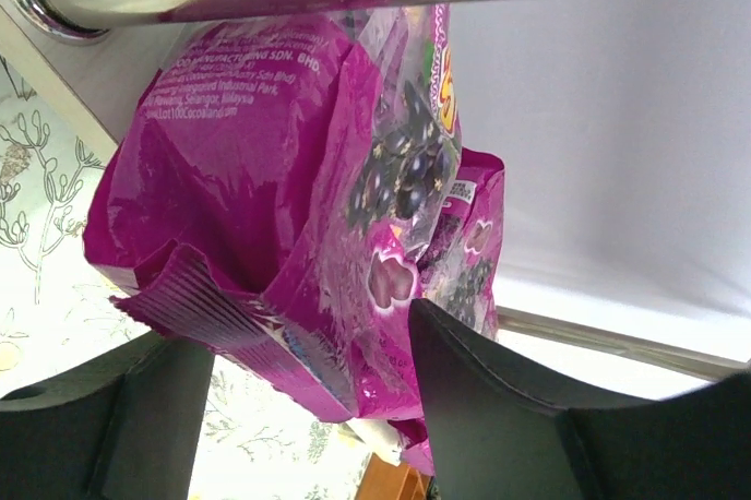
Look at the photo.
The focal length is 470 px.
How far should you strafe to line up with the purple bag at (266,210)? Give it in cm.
0.8 left

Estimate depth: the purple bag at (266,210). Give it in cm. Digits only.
8.3

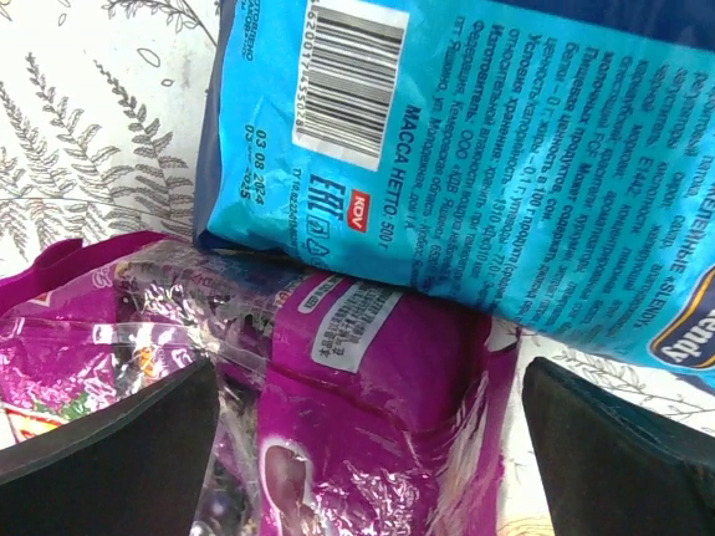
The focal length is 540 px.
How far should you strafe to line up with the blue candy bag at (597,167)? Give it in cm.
4.5 right

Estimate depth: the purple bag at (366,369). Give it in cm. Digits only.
12.2

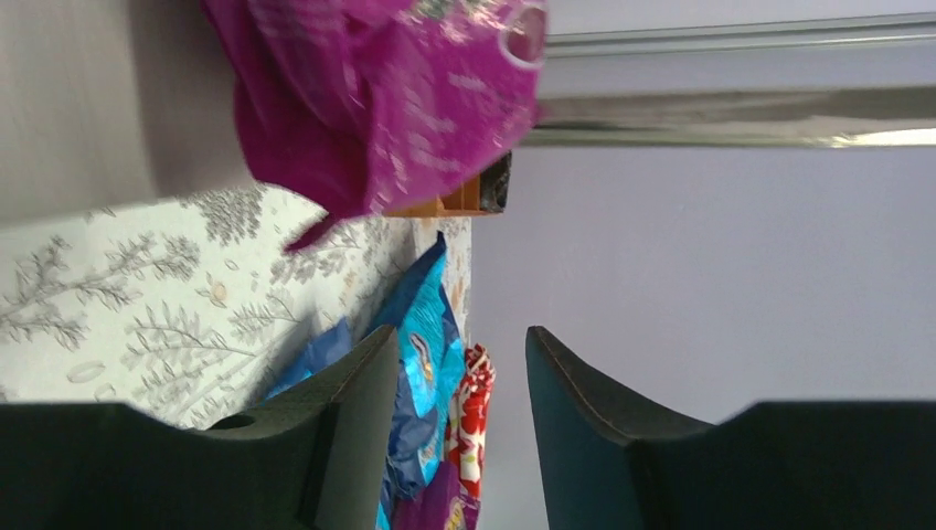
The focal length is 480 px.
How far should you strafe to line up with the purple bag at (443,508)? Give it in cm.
2.3 left

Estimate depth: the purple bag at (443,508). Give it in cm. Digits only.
43.3

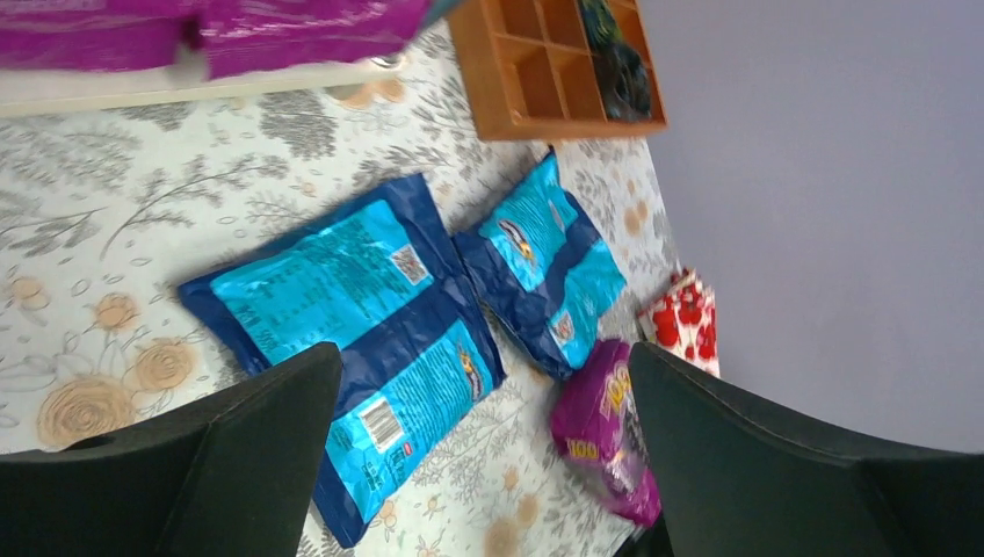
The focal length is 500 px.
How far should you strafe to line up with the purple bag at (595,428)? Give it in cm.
9.7 right

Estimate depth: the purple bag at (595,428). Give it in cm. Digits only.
46.6

